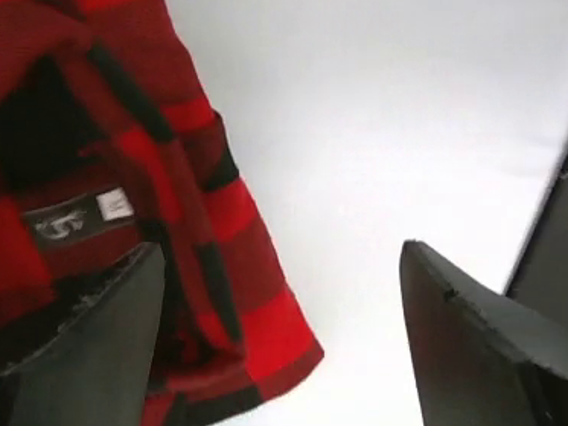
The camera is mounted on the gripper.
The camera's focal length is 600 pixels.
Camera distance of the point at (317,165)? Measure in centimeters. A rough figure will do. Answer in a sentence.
The z-distance from the camera to the point at (317,165) is 26 cm.
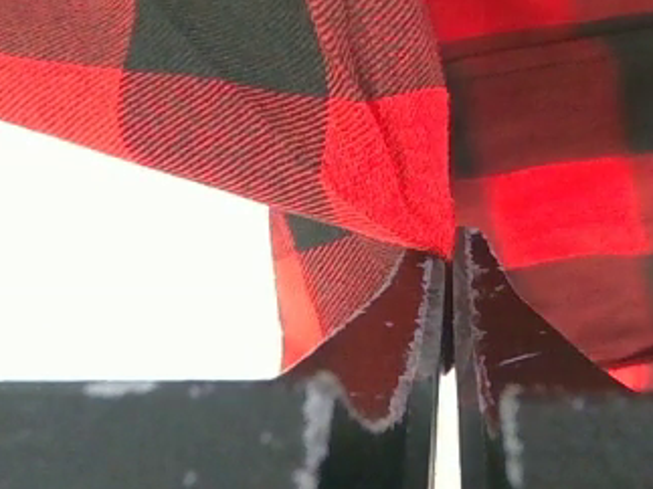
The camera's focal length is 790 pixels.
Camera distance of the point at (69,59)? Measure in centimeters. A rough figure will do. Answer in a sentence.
The z-distance from the camera to the point at (69,59) is 18 cm.
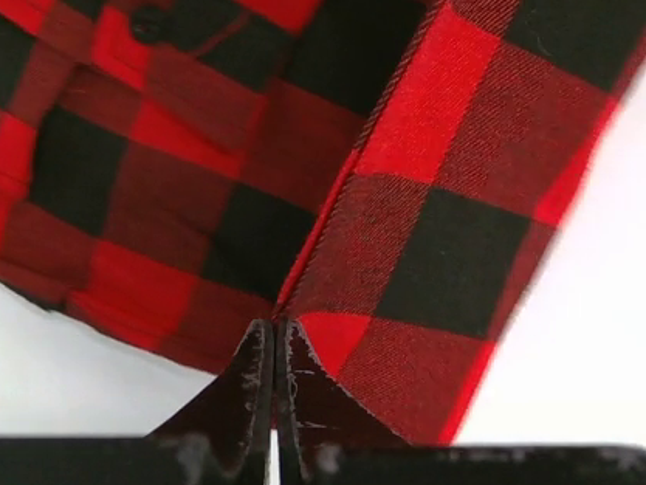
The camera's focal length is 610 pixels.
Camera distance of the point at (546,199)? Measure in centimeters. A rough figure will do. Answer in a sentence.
The z-distance from the camera to the point at (546,199) is 20 cm.
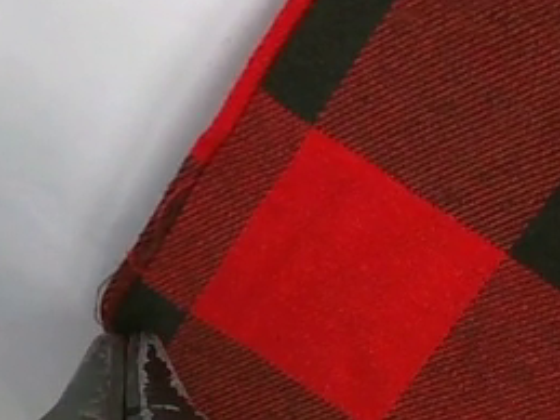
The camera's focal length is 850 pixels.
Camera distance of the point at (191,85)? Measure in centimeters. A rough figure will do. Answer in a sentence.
The z-distance from the camera to the point at (191,85) is 14 cm.
